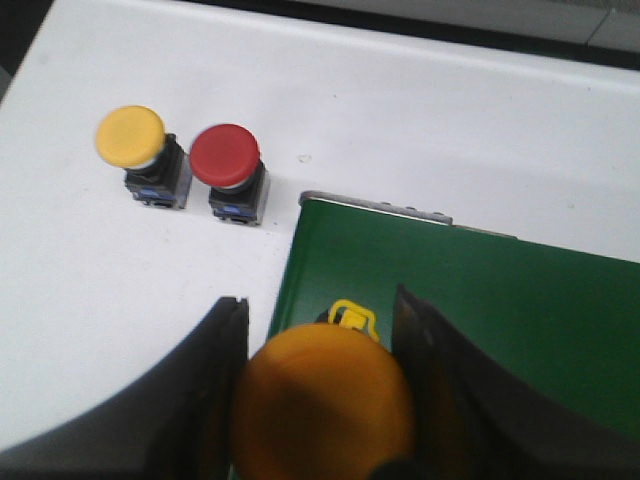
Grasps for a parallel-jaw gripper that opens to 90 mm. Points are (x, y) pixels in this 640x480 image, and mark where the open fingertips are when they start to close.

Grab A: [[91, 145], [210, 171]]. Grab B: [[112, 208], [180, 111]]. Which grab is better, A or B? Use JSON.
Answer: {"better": "B", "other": "blocked"}

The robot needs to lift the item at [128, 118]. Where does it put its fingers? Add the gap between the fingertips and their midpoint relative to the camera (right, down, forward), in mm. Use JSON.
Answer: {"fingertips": [[105, 187], [189, 129]], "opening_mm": 60, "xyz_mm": [-104, -37, 300]}

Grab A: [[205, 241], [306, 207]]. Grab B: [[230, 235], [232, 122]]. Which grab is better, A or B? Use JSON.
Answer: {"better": "B", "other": "slips"}

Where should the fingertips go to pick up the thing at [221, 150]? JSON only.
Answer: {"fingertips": [[186, 197], [280, 156]]}

